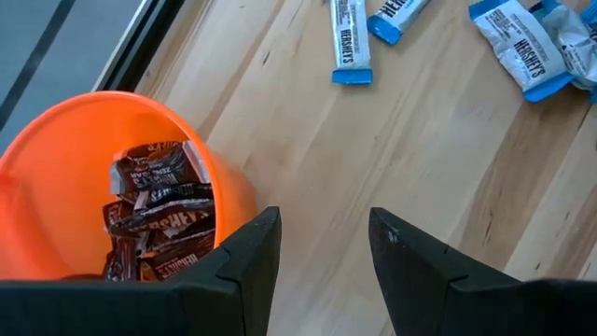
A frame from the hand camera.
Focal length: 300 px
From the camera's view, which way should the orange plastic cup be slid if it is meant to get closer to the dark brown candy bar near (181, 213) sideways: right or left? Right
Scanning the image left to right, which of the orange plastic cup or the dark brown candy bar would the arm reach last? The dark brown candy bar
If the gripper ignored the item closer to the image's top edge, which of the dark brown candy bar or the orange plastic cup would it pick? The dark brown candy bar
